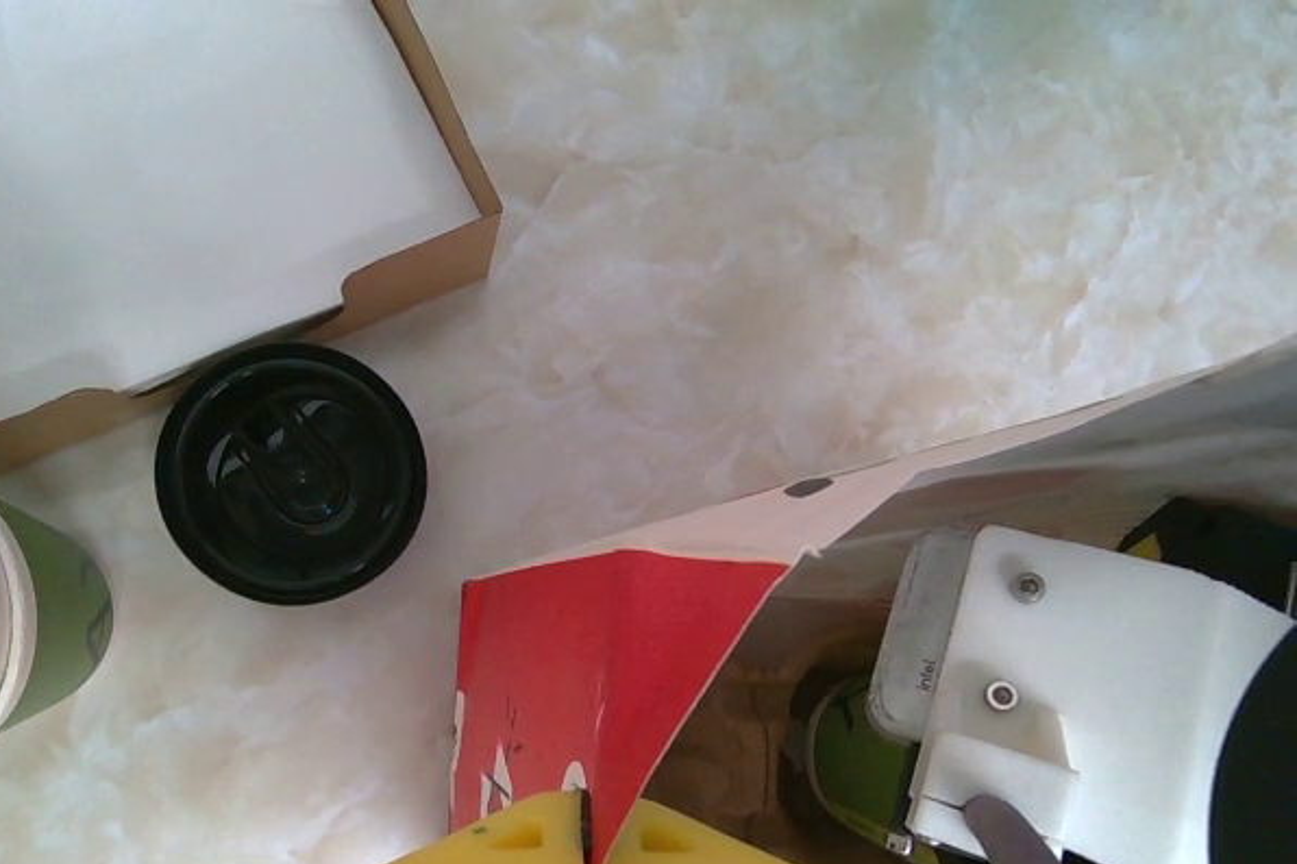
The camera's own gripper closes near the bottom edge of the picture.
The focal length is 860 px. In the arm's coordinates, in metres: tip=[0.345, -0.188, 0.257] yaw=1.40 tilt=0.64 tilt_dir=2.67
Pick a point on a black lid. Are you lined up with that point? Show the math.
Black lid: at (288, 455)
Spot straight below the gripper: (452, 712)
Gap right in the image ~ -0.063 m
Gap up in the image ~ 0.093 m
Image right, in the arm's axes = (cos(yaw), sin(yaw)) = (cos(1.40), sin(1.40)) = (0.170, 0.985)
Image up, in the arm's axes = (-sin(yaw), cos(yaw)) = (-0.985, 0.170)
Move = gap right * image right + gap up * image up = -0.063 * (0.170, 0.985) + 0.093 * (-0.985, 0.170) = (-0.102, -0.046) m
Target = tip + move = (0.345, -0.188) + (-0.102, -0.046) = (0.243, -0.234) m
Distance to move = sqrt((-0.102)**2 + (-0.046)**2) = 0.112 m
Lined up (within 0.02 m)? 0.112 >= 0.02, so no
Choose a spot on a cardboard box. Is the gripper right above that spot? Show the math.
Cardboard box: at (418, 273)
Spot straight below the gripper: (452, 712)
Gap right in the image ~ -0.019 m
Gap up in the image ~ 0.159 m
Image right, in the arm's axes = (cos(yaw), sin(yaw)) = (cos(1.40), sin(1.40)) = (0.170, 0.985)
Image up, in the arm's axes = (-sin(yaw), cos(yaw)) = (-0.985, 0.170)
Move = gap right * image right + gap up * image up = -0.019 * (0.170, 0.985) + 0.159 * (-0.985, 0.170) = (-0.160, 0.008) m
Target = tip + move = (0.345, -0.188) + (-0.160, 0.008) = (0.185, -0.180) m
Distance to move = sqrt((-0.160)**2 + 0.008**2) = 0.160 m
Lined up (within 0.02 m)? 0.160 >= 0.02, so no
